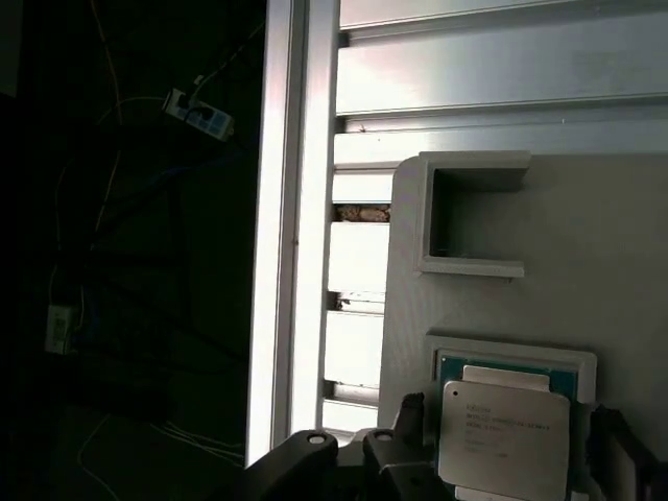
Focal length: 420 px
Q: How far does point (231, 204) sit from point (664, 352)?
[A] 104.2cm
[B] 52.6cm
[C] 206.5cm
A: [A] 104.2cm
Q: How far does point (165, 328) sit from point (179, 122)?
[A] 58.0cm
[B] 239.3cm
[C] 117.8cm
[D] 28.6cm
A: [A] 58.0cm
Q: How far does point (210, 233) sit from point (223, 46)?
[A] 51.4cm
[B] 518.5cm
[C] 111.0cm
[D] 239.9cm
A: [A] 51.4cm
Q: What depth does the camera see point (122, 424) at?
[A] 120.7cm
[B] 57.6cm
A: [A] 120.7cm
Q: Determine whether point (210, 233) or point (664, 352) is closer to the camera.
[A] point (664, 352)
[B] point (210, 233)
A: [A] point (664, 352)
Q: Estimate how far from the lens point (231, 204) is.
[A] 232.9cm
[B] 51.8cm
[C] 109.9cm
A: [C] 109.9cm
